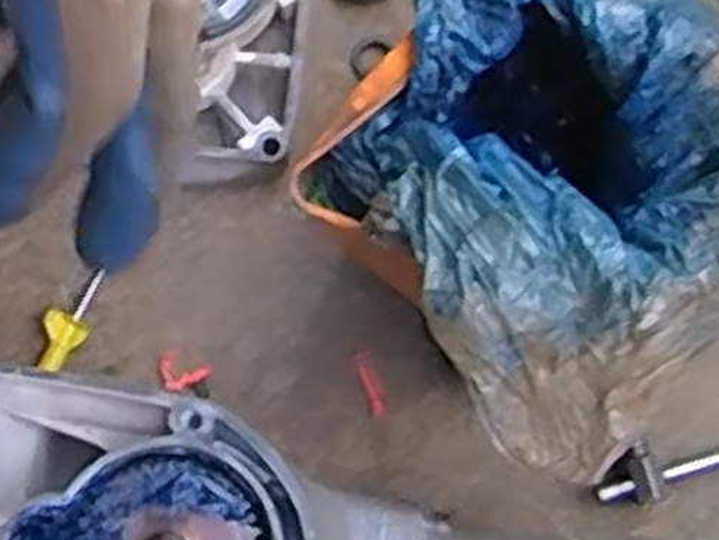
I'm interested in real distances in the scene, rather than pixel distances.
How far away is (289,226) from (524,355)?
0.154 meters

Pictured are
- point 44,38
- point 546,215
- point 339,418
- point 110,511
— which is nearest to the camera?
point 44,38

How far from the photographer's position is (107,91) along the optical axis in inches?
9.29

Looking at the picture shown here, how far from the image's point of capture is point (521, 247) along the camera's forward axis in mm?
272

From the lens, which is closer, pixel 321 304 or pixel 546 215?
pixel 546 215

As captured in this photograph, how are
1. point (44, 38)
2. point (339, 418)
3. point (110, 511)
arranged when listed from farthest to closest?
point (339, 418), point (110, 511), point (44, 38)

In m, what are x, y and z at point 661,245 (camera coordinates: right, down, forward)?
(0.075, -0.006, 0.282)

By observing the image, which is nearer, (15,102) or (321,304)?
(15,102)

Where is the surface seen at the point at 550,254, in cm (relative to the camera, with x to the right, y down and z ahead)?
(4.6, -0.4, 27.4)

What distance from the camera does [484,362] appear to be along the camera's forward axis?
0.275 metres

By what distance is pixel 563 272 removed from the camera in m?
0.274

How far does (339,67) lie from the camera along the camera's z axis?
421 mm

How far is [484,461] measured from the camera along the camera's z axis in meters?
0.397

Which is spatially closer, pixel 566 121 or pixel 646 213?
pixel 646 213

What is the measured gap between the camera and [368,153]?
313 millimetres

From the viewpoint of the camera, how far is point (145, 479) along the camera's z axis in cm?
32.4

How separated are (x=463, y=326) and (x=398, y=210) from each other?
3.3 cm

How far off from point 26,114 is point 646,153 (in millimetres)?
162

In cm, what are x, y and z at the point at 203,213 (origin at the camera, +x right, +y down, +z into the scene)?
(-5.7, -2.1, 41.5)

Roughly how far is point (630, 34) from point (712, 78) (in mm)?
24

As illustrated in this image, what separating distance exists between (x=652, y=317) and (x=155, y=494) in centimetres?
14.7

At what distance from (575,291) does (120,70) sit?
0.391ft

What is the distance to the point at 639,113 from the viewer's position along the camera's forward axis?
30.2 centimetres
